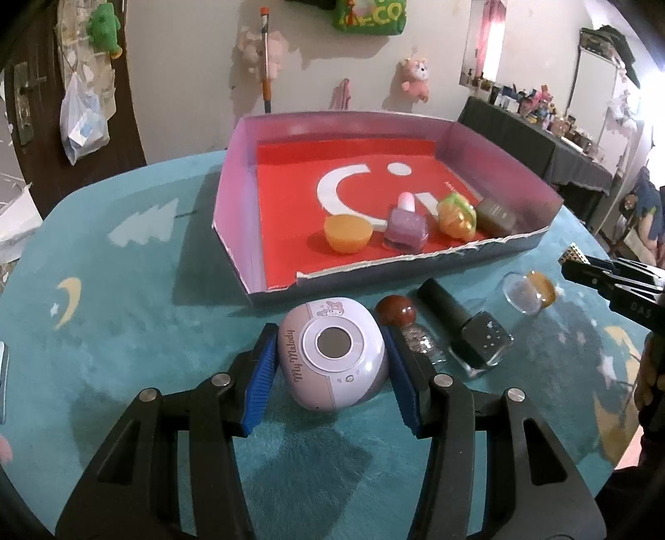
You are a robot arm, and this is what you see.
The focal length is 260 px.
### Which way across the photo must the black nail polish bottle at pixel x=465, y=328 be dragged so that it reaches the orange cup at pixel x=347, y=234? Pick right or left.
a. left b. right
a.

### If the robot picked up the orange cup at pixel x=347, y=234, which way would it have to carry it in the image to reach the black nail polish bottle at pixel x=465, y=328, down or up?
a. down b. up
a.

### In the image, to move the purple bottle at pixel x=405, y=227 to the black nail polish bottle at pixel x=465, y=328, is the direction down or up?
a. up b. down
b.

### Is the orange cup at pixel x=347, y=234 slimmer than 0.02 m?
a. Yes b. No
b.

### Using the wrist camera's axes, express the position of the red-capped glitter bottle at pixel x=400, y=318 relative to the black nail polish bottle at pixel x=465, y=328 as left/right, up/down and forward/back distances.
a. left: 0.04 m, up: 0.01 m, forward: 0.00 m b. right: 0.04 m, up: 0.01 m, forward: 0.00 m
a.

